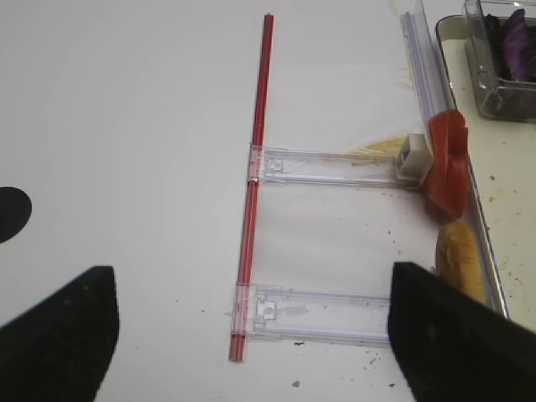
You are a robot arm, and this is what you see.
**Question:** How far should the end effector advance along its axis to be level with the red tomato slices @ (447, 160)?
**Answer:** 22.1 centimetres

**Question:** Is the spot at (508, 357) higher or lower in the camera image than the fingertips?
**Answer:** Lower

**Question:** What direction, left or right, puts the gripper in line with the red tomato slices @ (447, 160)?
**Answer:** Right

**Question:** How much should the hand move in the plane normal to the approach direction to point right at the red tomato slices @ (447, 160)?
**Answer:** 15.2 centimetres right and 3.0 centimetres down

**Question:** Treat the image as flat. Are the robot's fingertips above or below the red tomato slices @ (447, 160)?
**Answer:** Below

